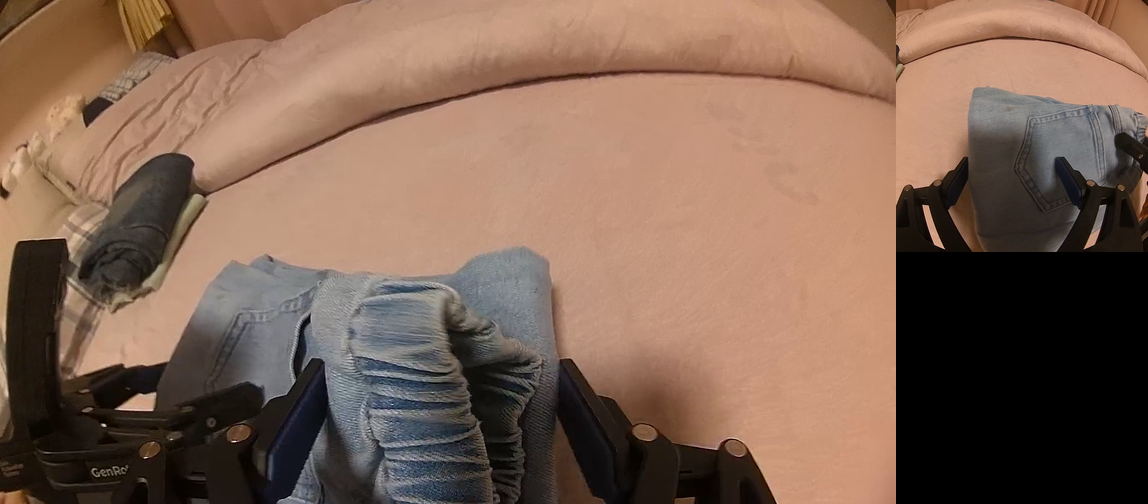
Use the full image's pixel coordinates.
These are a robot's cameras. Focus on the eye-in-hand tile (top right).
<question>the depth at the pink bed sheet @ x=927, y=116? I need it in centimeters.</question>
<answer>13.3 centimeters</answer>
<question>how far away is the spot at x=986, y=152 from the pink bed sheet @ x=927, y=116
I need it in centimeters.</question>
<answer>12.2 centimeters</answer>
<question>The spot at x=949, y=147 or the spot at x=1081, y=190, farther from camera?</question>
<answer>The spot at x=949, y=147</answer>
<question>Please tell me the depth of the spot at x=1003, y=104 as seen from the camera. I need it in centimeters.</question>
<answer>10.8 centimeters</answer>
<question>Give me the range from the camera to the spot at x=1071, y=163. I need it in centimeters.</question>
<answer>10.7 centimeters</answer>
<question>From the camera, how far is the spot at x=1114, y=159? I need it in centimeters.</question>
<answer>11.1 centimeters</answer>
